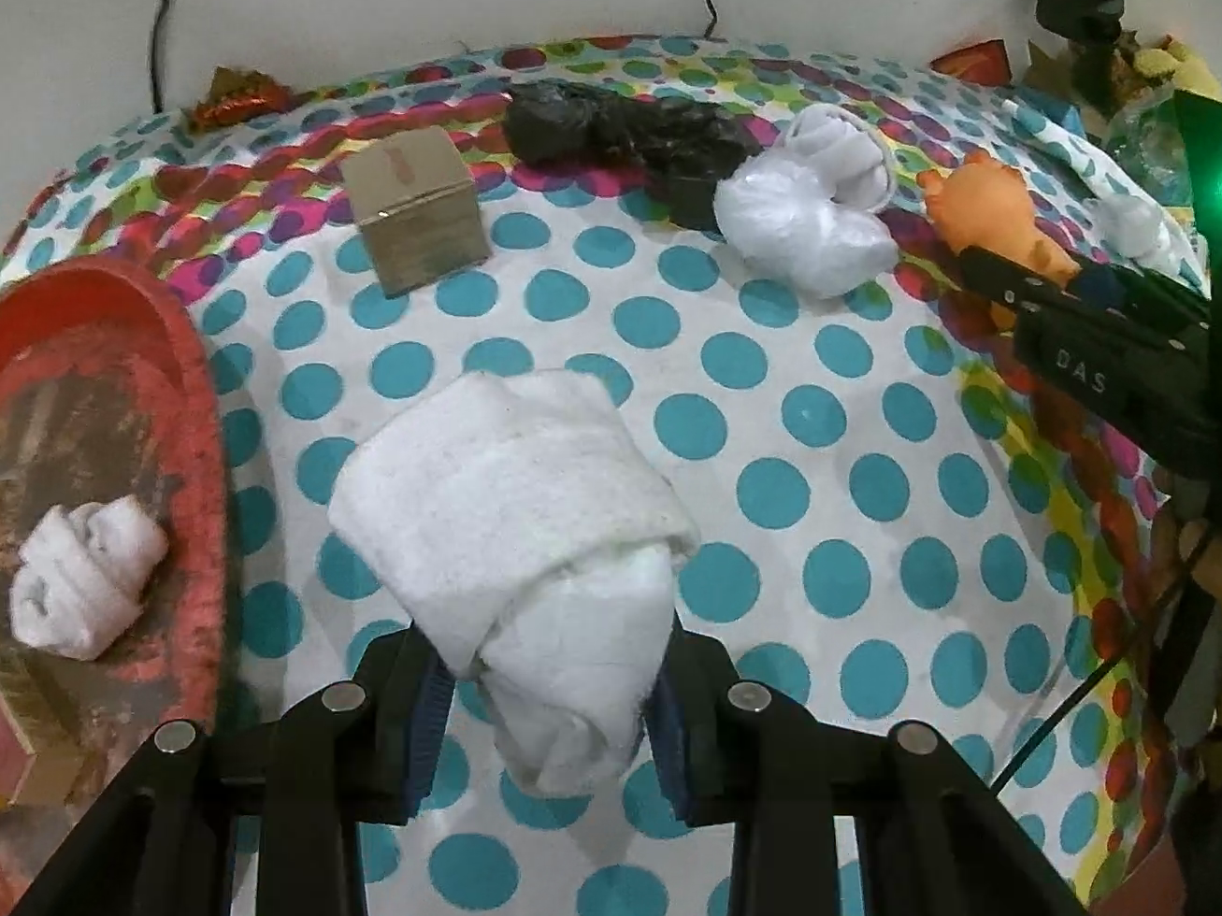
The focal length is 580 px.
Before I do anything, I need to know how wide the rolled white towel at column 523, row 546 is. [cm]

around 5.0 cm

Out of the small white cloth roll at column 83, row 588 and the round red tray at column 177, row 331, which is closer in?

the small white cloth roll

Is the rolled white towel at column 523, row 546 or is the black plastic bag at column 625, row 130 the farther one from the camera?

the black plastic bag

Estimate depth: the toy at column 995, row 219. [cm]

around 17.5 cm

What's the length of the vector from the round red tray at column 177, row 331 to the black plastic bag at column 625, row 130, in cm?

around 18.3 cm

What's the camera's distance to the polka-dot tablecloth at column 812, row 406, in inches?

around 7.3 in

